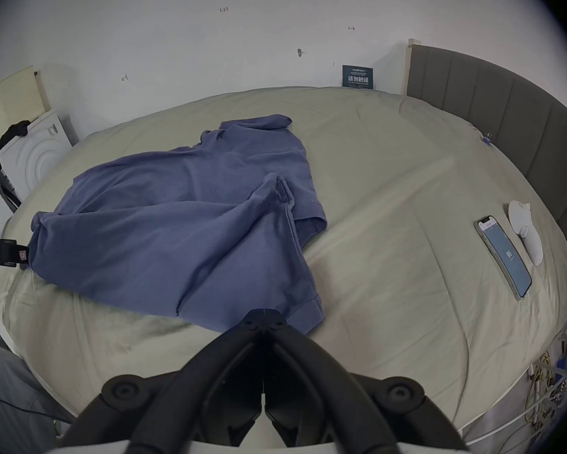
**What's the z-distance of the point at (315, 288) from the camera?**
163 mm.

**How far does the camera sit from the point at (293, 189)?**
231 mm.

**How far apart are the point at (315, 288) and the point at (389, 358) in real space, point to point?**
92 mm.

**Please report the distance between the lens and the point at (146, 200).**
252 mm.

